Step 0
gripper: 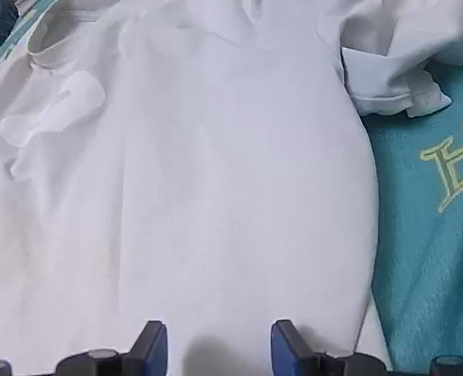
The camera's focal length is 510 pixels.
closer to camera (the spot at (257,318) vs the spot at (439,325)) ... the spot at (439,325)
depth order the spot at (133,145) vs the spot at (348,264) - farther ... the spot at (133,145)
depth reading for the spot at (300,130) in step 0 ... 22.3 centimeters
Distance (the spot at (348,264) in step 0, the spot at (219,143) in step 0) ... 9.5 centimeters
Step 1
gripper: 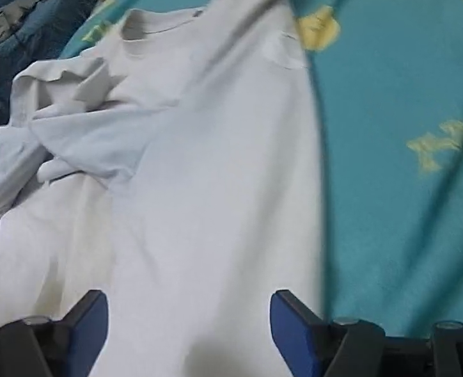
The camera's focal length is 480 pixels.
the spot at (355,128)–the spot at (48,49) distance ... 86.5 centimeters
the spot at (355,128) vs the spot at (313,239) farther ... the spot at (355,128)
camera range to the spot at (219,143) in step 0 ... 24.2 centimeters
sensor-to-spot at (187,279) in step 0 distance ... 19.7 centimeters
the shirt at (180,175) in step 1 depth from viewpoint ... 30.4 centimeters
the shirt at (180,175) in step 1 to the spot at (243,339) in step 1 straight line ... 13.5 centimeters
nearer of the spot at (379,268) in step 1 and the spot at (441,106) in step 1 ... the spot at (379,268) in step 1
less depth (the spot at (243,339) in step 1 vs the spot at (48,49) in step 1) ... the spot at (243,339) in step 1
